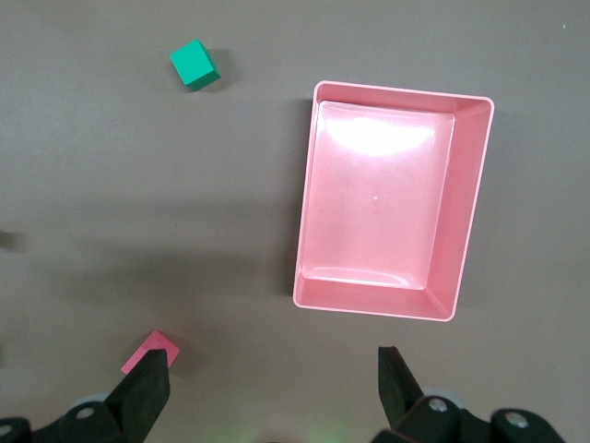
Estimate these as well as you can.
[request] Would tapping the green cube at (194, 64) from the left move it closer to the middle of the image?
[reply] Yes.
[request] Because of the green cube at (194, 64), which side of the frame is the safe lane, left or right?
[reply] Right.
